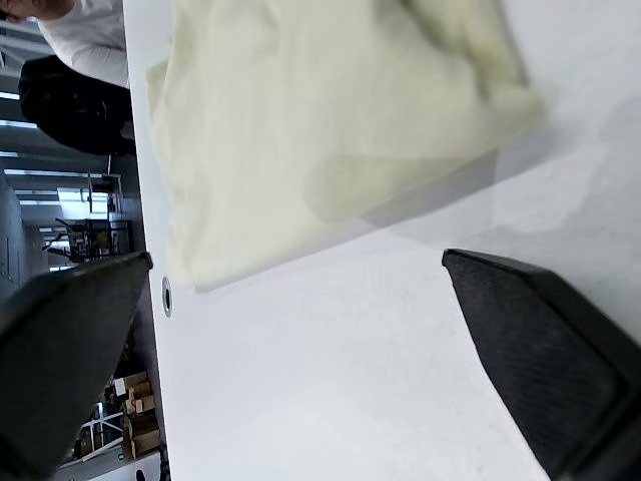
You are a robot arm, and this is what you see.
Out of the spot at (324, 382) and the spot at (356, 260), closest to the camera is the spot at (356, 260).
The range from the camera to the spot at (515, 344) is 68 millimetres.
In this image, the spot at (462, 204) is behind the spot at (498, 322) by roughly 26 millimetres.
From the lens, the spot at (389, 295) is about 124 millimetres away.
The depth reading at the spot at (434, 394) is 110 millimetres.
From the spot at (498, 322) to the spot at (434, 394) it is 52 millimetres.
